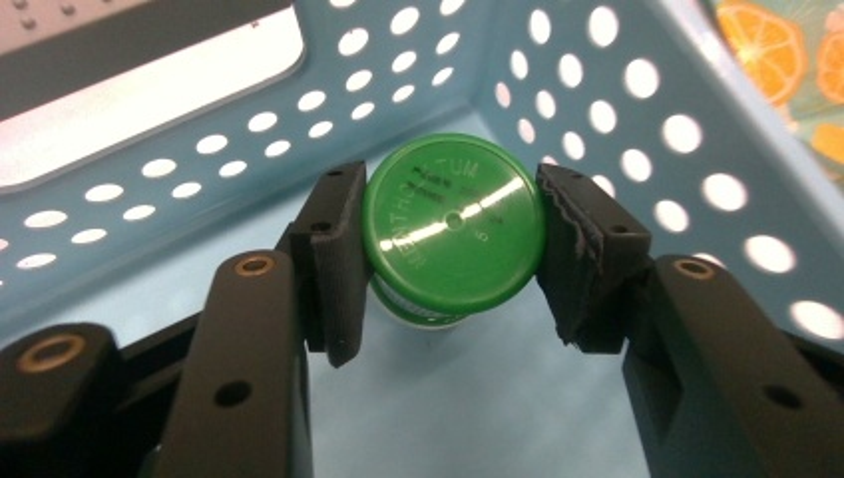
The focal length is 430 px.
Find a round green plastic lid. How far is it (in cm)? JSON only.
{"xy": [452, 202], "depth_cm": 9.0}
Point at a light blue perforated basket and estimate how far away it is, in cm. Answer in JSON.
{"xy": [602, 84], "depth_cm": 10.6}
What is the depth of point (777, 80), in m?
0.175
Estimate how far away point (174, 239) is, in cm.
14.5
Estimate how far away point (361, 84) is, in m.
0.127
